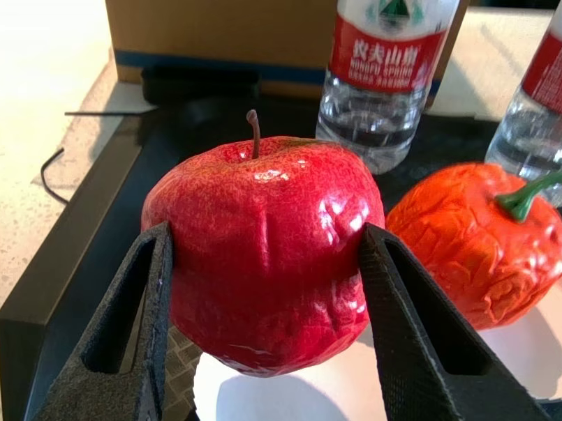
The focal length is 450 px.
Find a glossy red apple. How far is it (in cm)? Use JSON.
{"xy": [271, 292], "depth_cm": 9.9}
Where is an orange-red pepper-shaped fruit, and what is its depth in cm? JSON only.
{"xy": [479, 241], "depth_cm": 18.3}
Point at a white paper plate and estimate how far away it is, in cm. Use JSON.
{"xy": [298, 419], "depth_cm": 18.8}
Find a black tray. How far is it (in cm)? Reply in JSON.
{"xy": [74, 229], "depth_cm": 23.4}
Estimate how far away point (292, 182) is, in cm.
9.8
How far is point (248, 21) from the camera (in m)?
0.35
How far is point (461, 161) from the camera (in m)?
0.32
